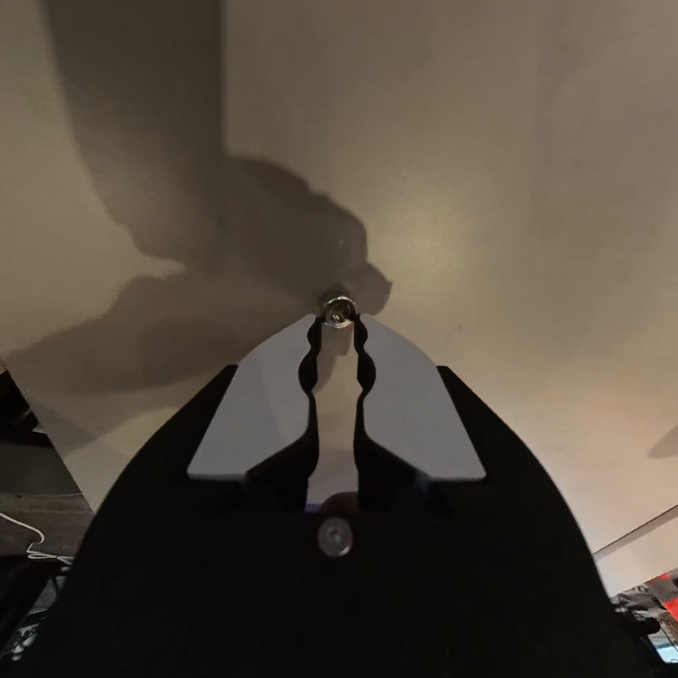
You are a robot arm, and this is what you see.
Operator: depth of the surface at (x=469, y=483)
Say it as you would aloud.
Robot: six centimetres
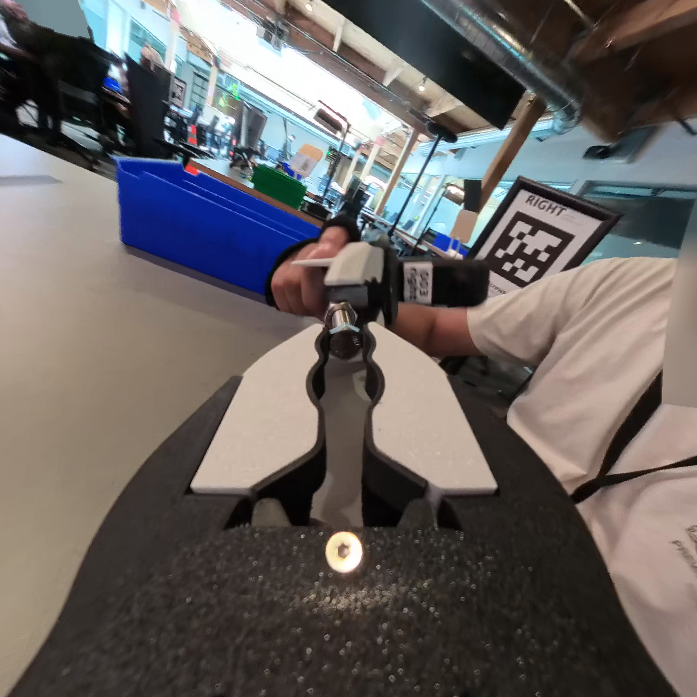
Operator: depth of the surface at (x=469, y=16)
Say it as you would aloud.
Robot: two hundred sixty-nine centimetres
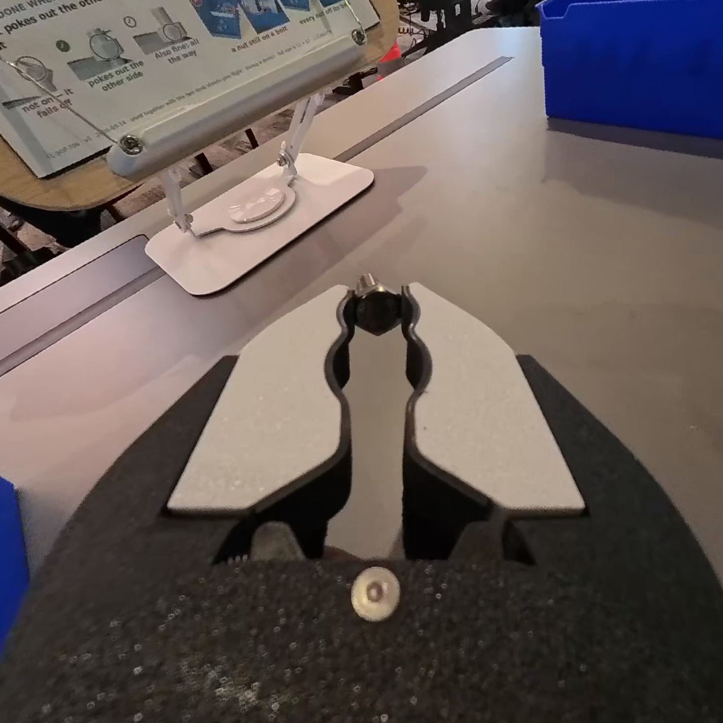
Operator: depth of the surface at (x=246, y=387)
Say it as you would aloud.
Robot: nine centimetres
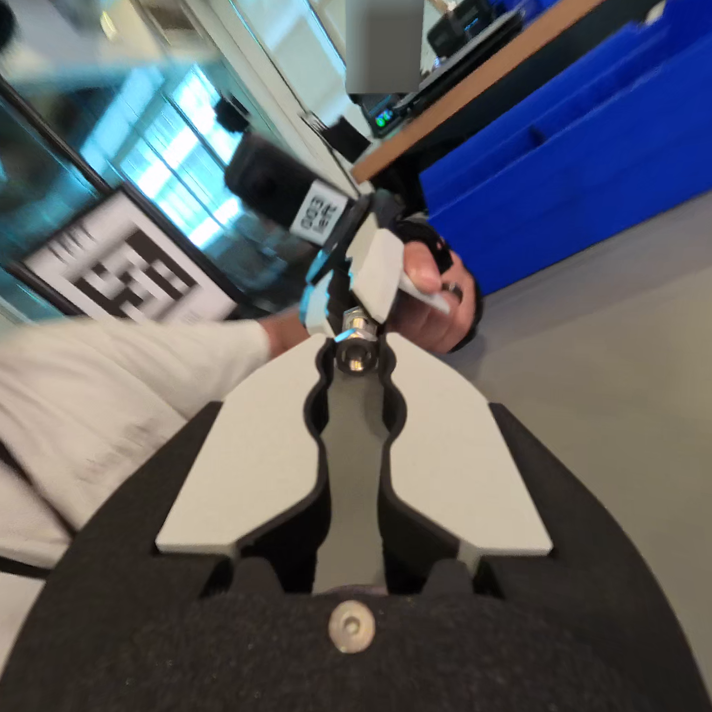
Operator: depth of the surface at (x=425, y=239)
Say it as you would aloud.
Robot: twenty-one centimetres
